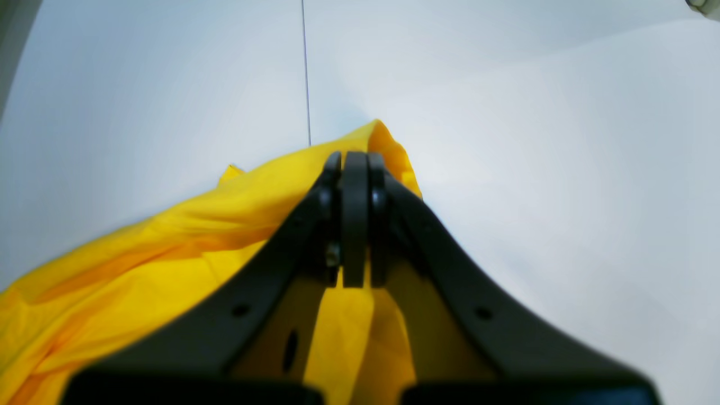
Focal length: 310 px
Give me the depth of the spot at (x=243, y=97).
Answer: Around 0.282 metres.
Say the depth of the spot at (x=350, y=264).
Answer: Around 0.093 metres.
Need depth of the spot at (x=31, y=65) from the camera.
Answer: Around 0.382 metres.
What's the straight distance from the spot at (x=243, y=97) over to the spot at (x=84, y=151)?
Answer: Around 0.185 metres.
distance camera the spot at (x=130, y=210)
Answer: Around 0.277 metres.
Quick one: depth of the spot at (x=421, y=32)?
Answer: Around 0.255 metres.
